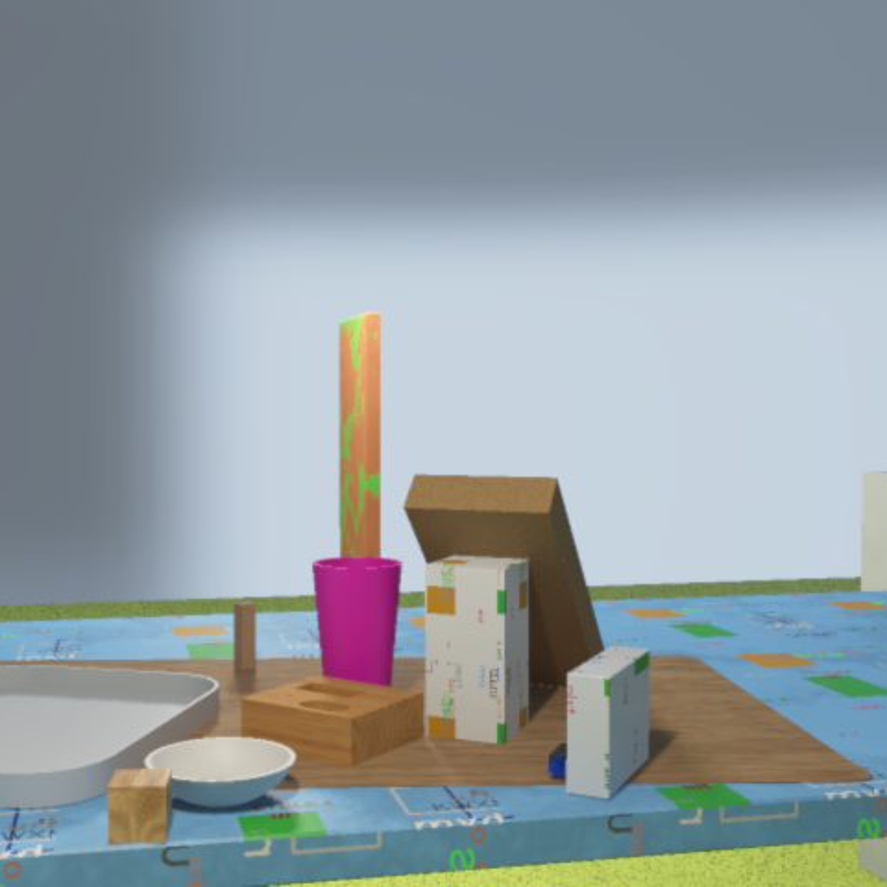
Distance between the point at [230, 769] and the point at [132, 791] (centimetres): 11.8
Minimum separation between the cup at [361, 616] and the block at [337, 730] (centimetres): 1.3
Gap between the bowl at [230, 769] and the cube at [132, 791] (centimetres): 0.6
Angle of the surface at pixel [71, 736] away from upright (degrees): 90
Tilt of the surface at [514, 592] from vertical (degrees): 0
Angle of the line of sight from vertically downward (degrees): 88
